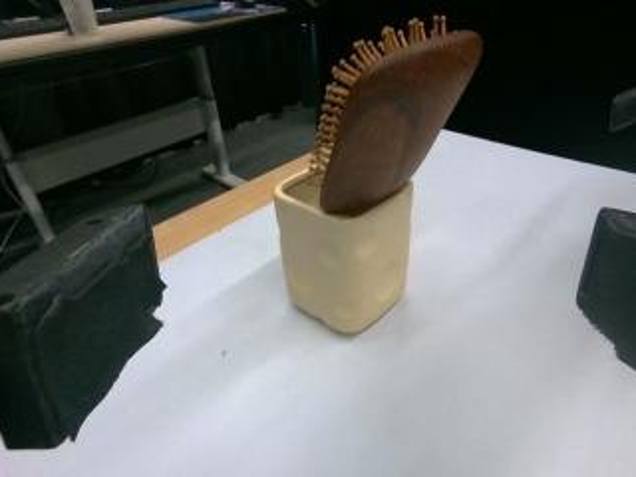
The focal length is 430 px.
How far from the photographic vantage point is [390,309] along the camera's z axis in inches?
14.18

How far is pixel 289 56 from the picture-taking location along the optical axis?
2505 millimetres

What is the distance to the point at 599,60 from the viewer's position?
697mm

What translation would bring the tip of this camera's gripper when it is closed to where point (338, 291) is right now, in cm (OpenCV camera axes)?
(0.0, 3.6, 19.8)

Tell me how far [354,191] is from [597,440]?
8.41 inches

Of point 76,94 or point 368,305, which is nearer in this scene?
point 368,305

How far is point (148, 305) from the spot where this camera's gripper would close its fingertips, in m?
0.055

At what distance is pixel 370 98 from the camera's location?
0.201 m

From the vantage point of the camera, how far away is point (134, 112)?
199.4cm

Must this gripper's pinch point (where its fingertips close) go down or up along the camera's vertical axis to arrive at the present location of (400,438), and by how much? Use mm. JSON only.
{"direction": "down", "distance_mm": 123}

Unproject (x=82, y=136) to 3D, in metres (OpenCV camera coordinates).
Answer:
(-0.843, -0.367, 1.579)

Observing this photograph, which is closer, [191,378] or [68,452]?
[68,452]

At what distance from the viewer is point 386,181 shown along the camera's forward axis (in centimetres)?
27.1

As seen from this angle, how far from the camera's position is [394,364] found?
314 millimetres

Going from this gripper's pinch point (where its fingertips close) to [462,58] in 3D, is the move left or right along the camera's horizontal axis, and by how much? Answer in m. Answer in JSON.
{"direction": "right", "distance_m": 0.059}

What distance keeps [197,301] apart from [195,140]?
2.128 metres

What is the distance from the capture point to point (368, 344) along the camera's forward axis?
0.331 meters

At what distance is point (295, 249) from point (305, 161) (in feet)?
1.184

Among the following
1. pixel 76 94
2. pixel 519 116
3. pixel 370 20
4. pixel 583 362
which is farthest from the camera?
pixel 76 94

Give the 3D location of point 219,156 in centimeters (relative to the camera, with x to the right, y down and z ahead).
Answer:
(-43.1, -36.3, 192.3)

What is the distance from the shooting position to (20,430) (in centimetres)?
6.4

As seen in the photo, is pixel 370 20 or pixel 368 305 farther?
pixel 370 20

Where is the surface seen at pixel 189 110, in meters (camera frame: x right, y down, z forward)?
(-0.522, -0.524, 1.787)

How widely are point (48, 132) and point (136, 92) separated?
39.3cm

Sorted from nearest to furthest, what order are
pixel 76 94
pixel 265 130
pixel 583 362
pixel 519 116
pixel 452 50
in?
pixel 452 50 → pixel 583 362 → pixel 519 116 → pixel 76 94 → pixel 265 130

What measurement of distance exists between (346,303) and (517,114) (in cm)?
72.2

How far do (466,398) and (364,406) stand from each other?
69mm
